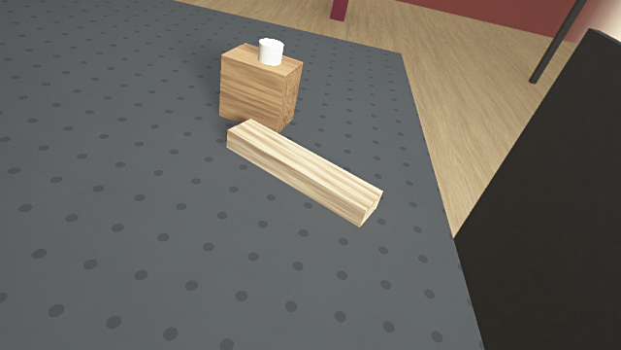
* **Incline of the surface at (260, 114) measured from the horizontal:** 90 degrees
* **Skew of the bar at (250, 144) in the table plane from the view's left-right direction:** 34 degrees
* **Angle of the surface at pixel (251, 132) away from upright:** 90 degrees
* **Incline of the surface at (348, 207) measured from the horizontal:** 89 degrees
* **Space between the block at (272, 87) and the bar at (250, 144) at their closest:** 0.014 m
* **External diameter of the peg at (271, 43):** 0.024 m
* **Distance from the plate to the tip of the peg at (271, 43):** 0.018 m
